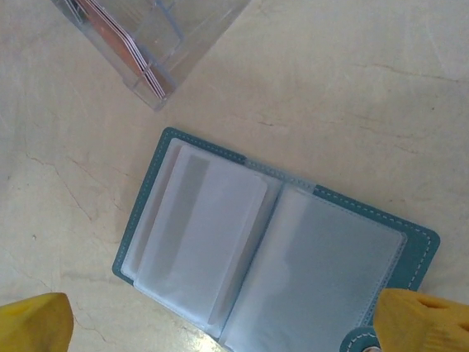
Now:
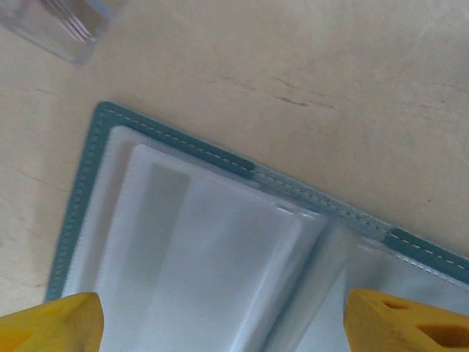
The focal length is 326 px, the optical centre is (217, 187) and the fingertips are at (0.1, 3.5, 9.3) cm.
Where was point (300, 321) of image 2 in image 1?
[267, 246]
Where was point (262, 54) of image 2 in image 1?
[250, 101]
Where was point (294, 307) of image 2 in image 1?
[264, 237]
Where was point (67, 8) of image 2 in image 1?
[156, 82]
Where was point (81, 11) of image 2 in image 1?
[163, 84]
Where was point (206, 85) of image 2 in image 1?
[222, 117]
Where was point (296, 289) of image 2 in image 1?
[264, 225]
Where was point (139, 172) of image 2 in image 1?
[182, 160]
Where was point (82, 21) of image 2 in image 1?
[163, 88]
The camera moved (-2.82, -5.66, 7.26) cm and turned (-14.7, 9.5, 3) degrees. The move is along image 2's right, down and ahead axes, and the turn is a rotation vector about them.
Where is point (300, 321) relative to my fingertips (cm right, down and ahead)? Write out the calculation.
Match in image 1: (267, 246)
Lens distortion: small
Without the rotation = (267, 246) rotated by (14.7, -9.5, -3) degrees = (213, 160)
Parallax in y = 160 − 321 = -161 px
Pixels from centre = 160 − 187 = -27 px
Depth = (focal length × move down − pixels from centre × move ahead) / parallax = (326 × (-5.66) − (-27) × 7.26) / (-161) = (-1845.16 − (-196.02)) / (-161) = -1649.14 / (-161) = 10.2 cm
Right of the camera = (x − centre x) × depth / focal length = (300 − 217) × 10.2 / 326 = 2.6 cm
Down from the camera = (y − centre y) × depth / focal length = (321 − 187) × 10.2 / 326 = 4.2 cm
From the fingertips = (right, down, depth) − fingertips = (2.6, 4.2, 10.2) − (0.1, 3.5, 9.3) = (2.5, 0.7, 0.9) cm
Would the fingertips close on that exact spot? maybe
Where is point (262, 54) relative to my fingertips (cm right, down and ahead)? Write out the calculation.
Match in image 1: (250, 101)
Lens distortion: small
Without the rotation = (250, 101) rotated by (14.7, -9.5, -3) degrees = (189, 3)
Parallax in x = 189 − 262 = -73 px
Pixels from centre = 189 − 217 = -28 px
Depth = (focal length × move right − pixels from centre × move ahead) / parallax = (326 × (-2.82) − (-28) × 7.26) / (-73) = (-919.32 − (-203.28)) / (-73) = -716.04 / (-73) = 9.8 cm
Right of the camera = (x − centre x) × depth / focal length = (262 − 217) × 9.8 / 326 = 1.4 cm
Down from the camera = (y − centre y) × depth / focal length = (54 − 187) × 9.8 / 326 = -4.0 cm
From the fingertips = (right, down, depth) − fingertips = (1.4, -4.0, 9.8) − (0.1, 3.5, 9.3) = (1.3, -7.5, 0.5) cm
Would the fingertips close on that exact spot? no
